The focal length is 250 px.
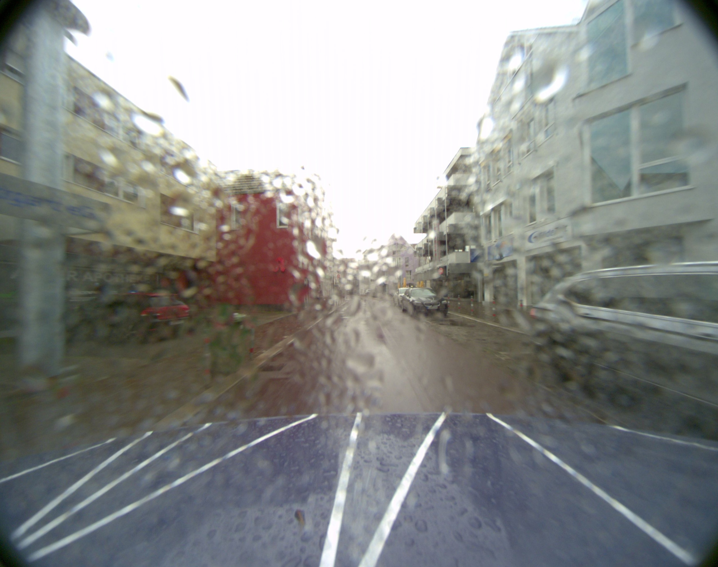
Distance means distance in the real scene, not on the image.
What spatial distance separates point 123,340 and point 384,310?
1373cm

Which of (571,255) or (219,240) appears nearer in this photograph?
(571,255)

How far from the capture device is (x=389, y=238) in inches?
2235

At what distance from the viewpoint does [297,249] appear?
57.4 feet

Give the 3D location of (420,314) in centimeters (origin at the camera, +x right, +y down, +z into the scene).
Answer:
(298, 142, 1245)

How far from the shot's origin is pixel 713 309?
211 cm

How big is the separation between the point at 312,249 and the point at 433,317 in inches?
496

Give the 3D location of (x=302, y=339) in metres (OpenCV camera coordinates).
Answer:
(-2.00, 1.81, 8.65)

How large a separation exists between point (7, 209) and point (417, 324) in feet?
34.9

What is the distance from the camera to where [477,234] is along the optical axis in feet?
73.2

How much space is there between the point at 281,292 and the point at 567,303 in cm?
1620

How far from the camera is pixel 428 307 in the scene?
12.4 metres

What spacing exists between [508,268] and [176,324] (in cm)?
2122

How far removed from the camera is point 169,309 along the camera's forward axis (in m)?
8.12

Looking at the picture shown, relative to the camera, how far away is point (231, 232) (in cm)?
1786

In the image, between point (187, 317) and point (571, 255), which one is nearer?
point (187, 317)

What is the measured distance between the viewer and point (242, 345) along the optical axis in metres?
5.07

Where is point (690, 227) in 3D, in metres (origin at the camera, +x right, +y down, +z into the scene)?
(8.24, -1.47, 6.30)

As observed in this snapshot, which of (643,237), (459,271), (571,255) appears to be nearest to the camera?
(643,237)

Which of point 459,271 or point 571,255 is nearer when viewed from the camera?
point 571,255

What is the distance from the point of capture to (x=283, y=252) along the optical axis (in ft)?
57.3

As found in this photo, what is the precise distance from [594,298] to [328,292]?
1068 inches

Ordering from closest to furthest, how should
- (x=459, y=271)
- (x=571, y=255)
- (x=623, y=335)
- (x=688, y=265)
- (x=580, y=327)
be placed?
(x=623, y=335)
(x=580, y=327)
(x=688, y=265)
(x=571, y=255)
(x=459, y=271)
